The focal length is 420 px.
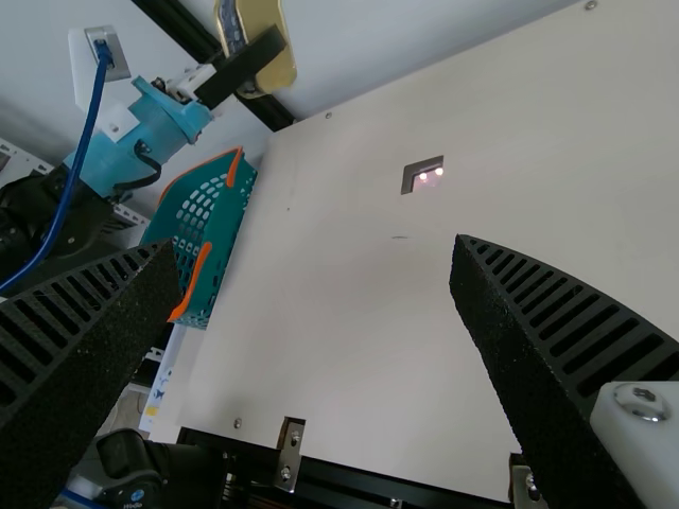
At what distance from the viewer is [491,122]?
0.543m

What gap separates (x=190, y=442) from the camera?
0.624m

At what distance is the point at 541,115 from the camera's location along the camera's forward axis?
0.501 metres

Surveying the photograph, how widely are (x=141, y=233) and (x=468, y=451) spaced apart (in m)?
1.217

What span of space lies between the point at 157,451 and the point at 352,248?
14.22 inches

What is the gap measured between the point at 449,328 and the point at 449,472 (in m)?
0.142

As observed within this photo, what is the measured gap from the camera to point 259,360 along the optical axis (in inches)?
24.19

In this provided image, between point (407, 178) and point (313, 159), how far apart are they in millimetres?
230

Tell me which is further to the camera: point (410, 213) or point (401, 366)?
point (410, 213)

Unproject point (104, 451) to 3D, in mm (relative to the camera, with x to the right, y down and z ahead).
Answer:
(-267, 224, 467)

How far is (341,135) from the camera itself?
0.741m

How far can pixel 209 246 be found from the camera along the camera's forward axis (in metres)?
0.747

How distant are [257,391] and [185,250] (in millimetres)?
500

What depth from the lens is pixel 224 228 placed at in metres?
0.780

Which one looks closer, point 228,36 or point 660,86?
point 228,36

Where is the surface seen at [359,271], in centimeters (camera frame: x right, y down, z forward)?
(2.6, 2.5, 57.1)

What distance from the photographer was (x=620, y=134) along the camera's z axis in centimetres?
43.1

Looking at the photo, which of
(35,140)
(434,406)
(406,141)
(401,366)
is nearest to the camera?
(434,406)

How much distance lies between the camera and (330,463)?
470 mm

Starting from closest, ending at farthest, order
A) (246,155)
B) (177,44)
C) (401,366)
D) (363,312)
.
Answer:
(401,366) → (363,312) → (177,44) → (246,155)

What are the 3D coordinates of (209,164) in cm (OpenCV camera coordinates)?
(-29.6, -20.2, 94.3)

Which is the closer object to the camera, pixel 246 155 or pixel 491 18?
pixel 491 18

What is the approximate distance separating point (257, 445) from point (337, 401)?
13.9 centimetres
